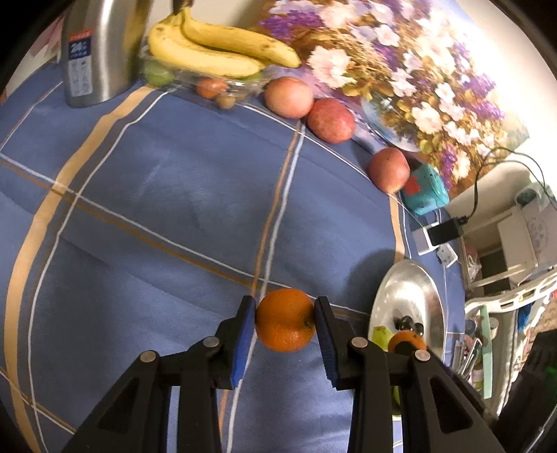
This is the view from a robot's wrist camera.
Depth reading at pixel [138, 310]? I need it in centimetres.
13cm

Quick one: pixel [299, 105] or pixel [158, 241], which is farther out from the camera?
Pixel [299, 105]

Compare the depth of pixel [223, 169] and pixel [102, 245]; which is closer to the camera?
Pixel [102, 245]

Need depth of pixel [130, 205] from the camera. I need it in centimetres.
15cm

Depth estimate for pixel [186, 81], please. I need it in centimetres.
20cm

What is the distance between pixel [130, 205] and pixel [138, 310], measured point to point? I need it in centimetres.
9cm

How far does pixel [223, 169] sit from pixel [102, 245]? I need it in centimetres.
14cm

